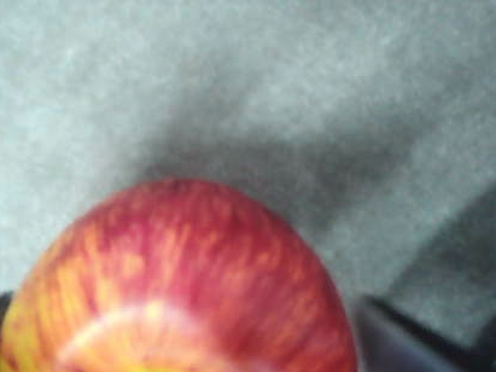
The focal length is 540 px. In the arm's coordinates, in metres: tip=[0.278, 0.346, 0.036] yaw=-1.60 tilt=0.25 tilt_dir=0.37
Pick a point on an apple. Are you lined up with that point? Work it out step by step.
Apple: at (175, 335)
Where the gripper would land: (190, 305)
Gap right in the picture ≈ 0.002 m
Gap up in the picture ≈ 0.009 m (measured parallel to the ground, though from here the point appears below the landing spot)
Picture right, in the arm's axes = (cos(yaw), sin(yaw)) = (cos(-1.60), sin(-1.60)) = (-0.029, -1.000)
Picture up, in the arm's axes = (-sin(yaw), cos(yaw)) = (1.000, -0.029)
Move = gap right × picture right + gap up × picture up = 0.002 × (-0.029, -1.000) + 0.009 × (1.000, -0.029) = (0.009, -0.002) m
Goal = tip + move = (0.278, 0.346) + (0.009, -0.002) = (0.287, 0.344) m
Distance to move = √(0.009² + (-0.002)²) = 0.009 m
Lined up (within 0.02 m)? 0.009 < 0.02, so yes
